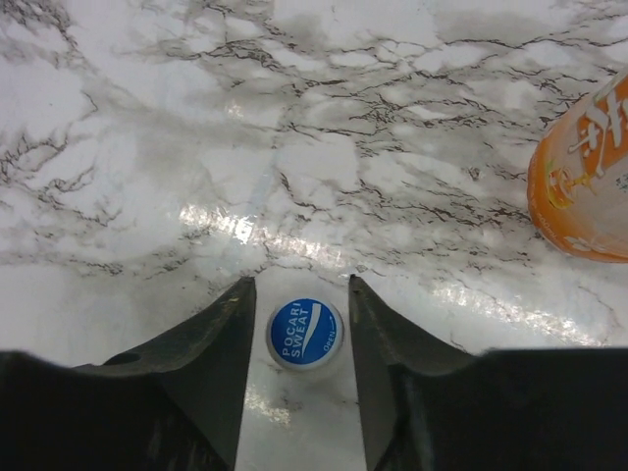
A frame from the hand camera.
<question>Determine whether the spot at column 408, row 412 is positioned farther from the camera than the spot at column 314, row 289. True or false?</question>
<answer>False</answer>
<question>How far is the spot at column 389, row 176 from where the picture was taken? [inches]</question>
<answer>7.4</answer>
<question>the depth at the spot at column 511, row 198? [inches]</question>
<answer>7.0</answer>
<question>nearer the camera? the spot at column 460, row 48 or the spot at column 589, row 346</question>
<answer>spot at column 589, row 346</answer>
<question>If I drew a straight line from the spot at column 314, row 289 to the spot at column 511, row 198, how long would it be? [inches]</question>
<answer>4.0</answer>
<question>What is the depth value of the spot at column 433, row 318? [inches]</question>
<answer>6.8</answer>
